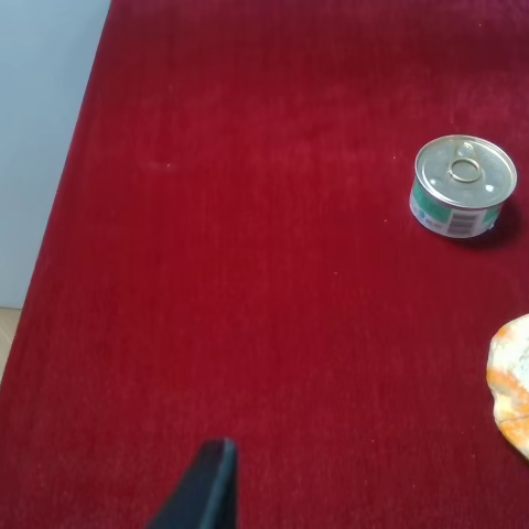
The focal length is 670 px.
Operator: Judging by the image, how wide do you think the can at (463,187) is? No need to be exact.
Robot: roughly 0.06 m
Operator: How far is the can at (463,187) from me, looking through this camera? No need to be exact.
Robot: The camera is 0.43 m from the can at (463,187).
